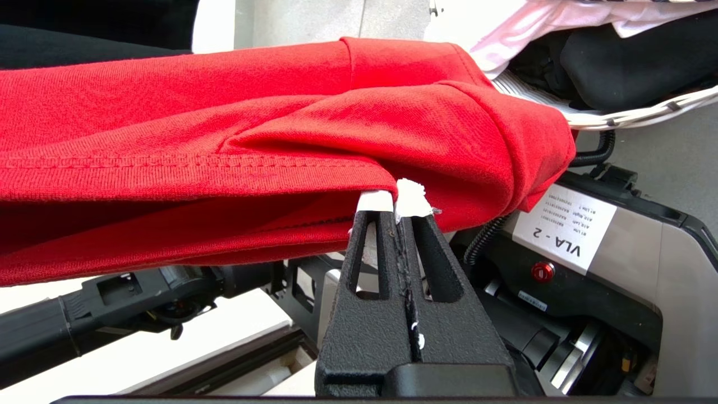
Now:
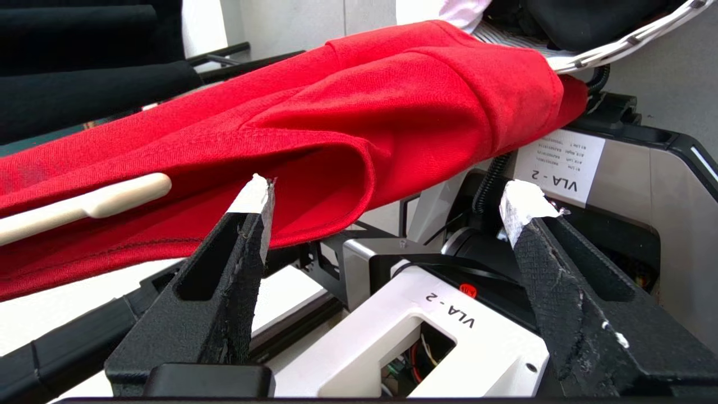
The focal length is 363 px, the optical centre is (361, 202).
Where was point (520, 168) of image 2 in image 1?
[522, 223]
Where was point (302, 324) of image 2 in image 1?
[253, 357]
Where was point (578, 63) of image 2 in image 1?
[610, 121]
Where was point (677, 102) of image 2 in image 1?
[675, 186]
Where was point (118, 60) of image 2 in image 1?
[118, 35]
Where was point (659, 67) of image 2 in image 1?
[661, 149]
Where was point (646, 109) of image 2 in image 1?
[644, 188]
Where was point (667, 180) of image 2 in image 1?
[677, 259]
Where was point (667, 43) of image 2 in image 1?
[670, 128]
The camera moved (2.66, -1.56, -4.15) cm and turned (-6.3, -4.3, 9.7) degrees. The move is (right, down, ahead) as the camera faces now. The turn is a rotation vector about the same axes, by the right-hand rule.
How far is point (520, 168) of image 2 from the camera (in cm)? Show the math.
Same point in image 1: (522, 223)
Lens distortion: small
With the camera's turn undone = (522, 223) rotated by (6.3, 4.3, -9.7) degrees = (554, 152)
Disparity in x = 554 - 520 = 34 px
Pixels from centre = 554 - 361 = 193 px
Depth = (focal length * move right - pixels from centre * move ahead) / disparity = (363 * 2.66 - 193 * (-4.15)) / 34 = (965.58 - (-800.95)) / 34 = 1766.53 / 34 = 52.0 cm
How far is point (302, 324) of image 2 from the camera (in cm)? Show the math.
Same point in image 1: (253, 357)
Lens distortion: small
With the camera's turn undone = (253, 357) rotated by (6.3, 4.3, -9.7) degrees = (308, 322)
Disparity in x = 308 - 302 = 6 px, too small to triangulate
Depth by eye: about 131.9 cm
